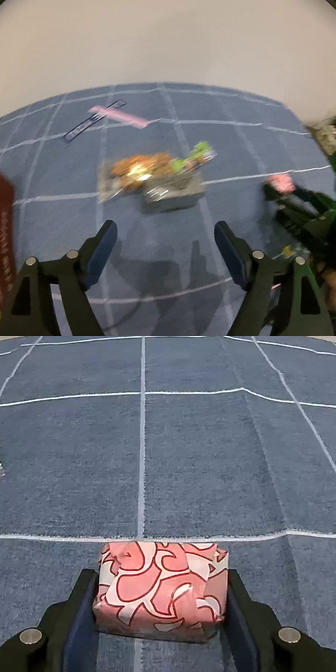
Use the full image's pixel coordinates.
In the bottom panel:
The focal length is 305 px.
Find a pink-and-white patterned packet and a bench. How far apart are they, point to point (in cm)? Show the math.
Pink-and-white patterned packet: pixel (163, 590), depth: about 10.3 cm
Bench: pixel (258, 461), depth: about 17.4 cm
Offset in the image plane: about 8.0 cm
Depth offset = 17.4 - 10.3 = 7.1 cm
Total distance = sqrt(offset in the image plane^2 + depth offset^2) = sqrt(8.0^2 + 7.1^2) = 10.7 cm
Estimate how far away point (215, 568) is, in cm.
11.0
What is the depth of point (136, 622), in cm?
10.3
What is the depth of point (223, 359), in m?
0.26
